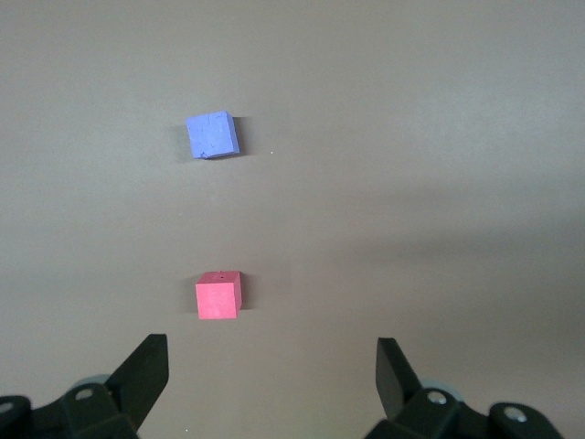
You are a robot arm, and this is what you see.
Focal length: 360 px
Distance from the fingertips to the pinkish-red cube near column 218, row 288: 402 millimeters.
The end effector points straight at the purple cube near column 212, row 132 after shifting 110 millimeters left and 163 millimeters up.
